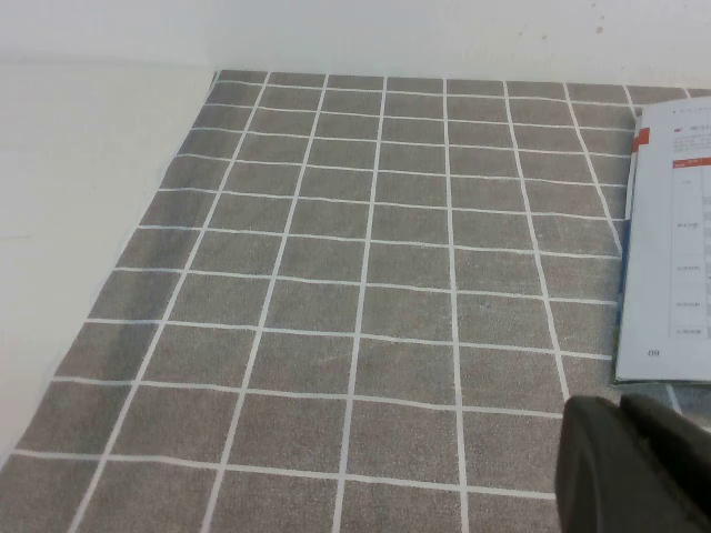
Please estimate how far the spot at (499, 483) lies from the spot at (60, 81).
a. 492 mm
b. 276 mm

a

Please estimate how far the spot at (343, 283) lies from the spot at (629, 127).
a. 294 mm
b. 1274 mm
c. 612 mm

a

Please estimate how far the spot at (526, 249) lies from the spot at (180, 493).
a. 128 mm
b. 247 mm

b

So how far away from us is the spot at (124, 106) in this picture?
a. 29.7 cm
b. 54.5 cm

b

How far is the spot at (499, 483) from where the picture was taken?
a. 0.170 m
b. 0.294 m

b

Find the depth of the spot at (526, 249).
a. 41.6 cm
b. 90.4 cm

a

